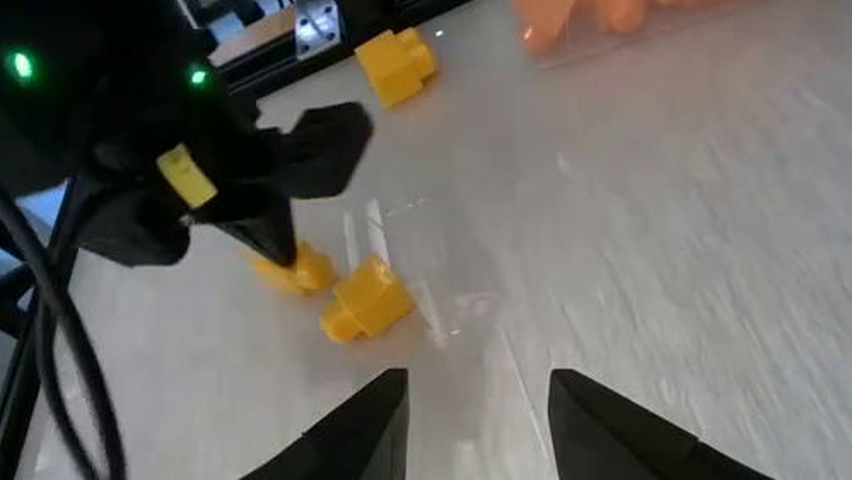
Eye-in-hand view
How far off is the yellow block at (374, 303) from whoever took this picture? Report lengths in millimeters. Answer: Looks like 342 mm.
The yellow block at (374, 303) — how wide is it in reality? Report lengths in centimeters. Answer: Close to 4.0 cm.
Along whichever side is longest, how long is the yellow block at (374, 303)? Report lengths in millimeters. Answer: Maybe 57 mm.
